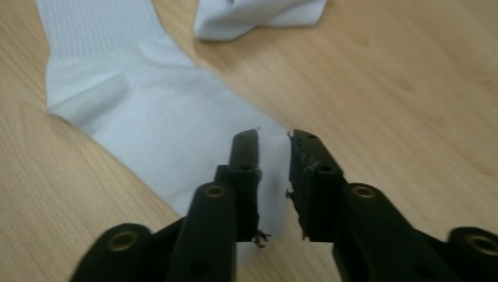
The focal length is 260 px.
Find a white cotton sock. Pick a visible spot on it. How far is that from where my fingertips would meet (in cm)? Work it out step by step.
Where the fingertips would meet: at (268, 155), depth ≈ 11.2 cm
White cotton sock: at (150, 105), depth ≈ 16.3 cm
Ahead = object depth - fingertip depth = 16.3 - 11.2 = 5.1 cm
Right of the fingertips ≈ -7.1 cm
Down from the fingertips ≈ -2.9 cm
Straight-line distance = √(ahead² + right² + down²) = √(5.1² + (-7.1)² + (-2.9)²) = 9.2 cm
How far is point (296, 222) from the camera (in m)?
0.160
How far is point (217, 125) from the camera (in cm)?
16.6
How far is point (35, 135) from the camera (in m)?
0.151
